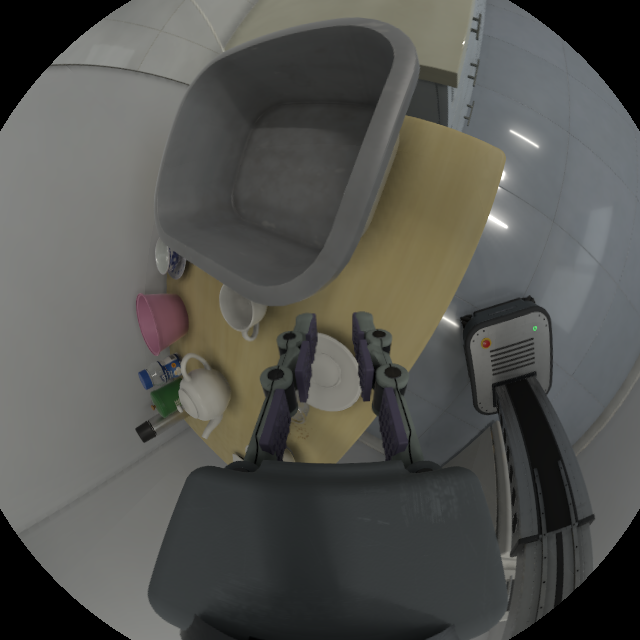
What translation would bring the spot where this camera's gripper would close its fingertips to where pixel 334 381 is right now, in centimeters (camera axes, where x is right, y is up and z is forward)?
(1.5, -9.0, 22.6)

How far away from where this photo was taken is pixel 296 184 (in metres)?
0.299

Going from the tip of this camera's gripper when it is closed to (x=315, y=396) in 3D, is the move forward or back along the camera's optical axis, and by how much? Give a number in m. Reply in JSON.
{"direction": "forward", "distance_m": 0.247}

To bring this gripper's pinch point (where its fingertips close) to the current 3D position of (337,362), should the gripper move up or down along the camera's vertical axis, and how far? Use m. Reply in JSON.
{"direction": "down", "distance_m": 0.054}

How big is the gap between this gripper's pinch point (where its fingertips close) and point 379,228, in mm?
198

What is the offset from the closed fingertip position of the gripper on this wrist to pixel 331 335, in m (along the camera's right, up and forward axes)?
(0.009, -0.011, 0.211)

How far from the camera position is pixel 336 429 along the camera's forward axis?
1.332 ft

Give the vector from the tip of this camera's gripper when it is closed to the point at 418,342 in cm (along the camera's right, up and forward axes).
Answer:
(12.6, -1.8, 14.7)

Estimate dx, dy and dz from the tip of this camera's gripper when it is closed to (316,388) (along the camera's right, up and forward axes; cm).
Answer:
(-1.5, -10.9, 24.7)

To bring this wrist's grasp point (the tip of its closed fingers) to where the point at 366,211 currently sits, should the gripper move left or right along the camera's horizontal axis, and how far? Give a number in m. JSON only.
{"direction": "right", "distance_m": 0.022}

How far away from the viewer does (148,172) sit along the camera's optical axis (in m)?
0.367

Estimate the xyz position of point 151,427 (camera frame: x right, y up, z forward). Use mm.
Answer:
(-655, -418, 626)

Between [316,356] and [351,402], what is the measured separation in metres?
0.096

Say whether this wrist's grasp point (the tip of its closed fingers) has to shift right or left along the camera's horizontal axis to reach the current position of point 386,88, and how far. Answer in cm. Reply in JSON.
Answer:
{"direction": "right", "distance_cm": 3.8}

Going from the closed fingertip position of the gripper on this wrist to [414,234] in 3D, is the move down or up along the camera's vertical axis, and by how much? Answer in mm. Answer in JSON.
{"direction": "up", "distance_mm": 120}

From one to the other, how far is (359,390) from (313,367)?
0.091 metres

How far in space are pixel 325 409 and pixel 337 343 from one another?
0.444 ft

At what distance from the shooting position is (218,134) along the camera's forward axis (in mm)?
266

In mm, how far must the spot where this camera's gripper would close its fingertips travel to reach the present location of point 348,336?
200

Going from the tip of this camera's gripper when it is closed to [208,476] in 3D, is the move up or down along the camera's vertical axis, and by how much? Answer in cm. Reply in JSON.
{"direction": "down", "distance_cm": 2.5}
